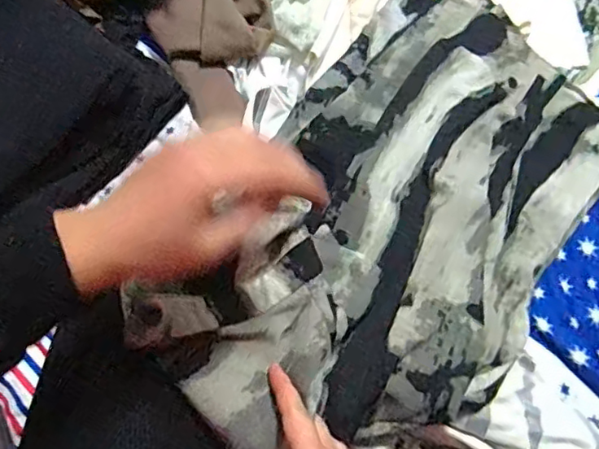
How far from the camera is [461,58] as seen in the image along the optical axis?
0.600 m

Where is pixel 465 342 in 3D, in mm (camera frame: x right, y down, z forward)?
(122, 86, 456)

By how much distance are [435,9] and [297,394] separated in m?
0.452

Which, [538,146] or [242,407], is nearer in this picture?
[242,407]

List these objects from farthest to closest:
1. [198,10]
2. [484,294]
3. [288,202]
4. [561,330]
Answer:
[198,10]
[561,330]
[484,294]
[288,202]

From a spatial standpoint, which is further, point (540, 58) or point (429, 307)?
point (540, 58)

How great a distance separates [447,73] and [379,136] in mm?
117

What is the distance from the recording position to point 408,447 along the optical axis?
1.562 ft

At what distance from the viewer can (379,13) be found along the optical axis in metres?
0.635

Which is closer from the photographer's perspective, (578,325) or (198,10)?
(578,325)

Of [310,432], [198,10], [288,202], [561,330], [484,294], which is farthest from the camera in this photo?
[198,10]

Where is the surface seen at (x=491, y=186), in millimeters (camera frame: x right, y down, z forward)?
(181, -38, 568)

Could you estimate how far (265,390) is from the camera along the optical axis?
411 mm

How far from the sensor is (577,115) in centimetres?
63.5

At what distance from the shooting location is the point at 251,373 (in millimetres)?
410

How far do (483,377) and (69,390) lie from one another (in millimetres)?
306

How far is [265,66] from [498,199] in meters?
0.292

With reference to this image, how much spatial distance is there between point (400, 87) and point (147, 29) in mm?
314

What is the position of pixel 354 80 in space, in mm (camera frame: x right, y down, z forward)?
(55, -147, 581)

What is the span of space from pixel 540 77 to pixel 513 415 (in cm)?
36.8

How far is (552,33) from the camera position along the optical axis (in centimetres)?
66.4

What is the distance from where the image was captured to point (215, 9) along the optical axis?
0.633m

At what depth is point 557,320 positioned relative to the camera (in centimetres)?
56.4
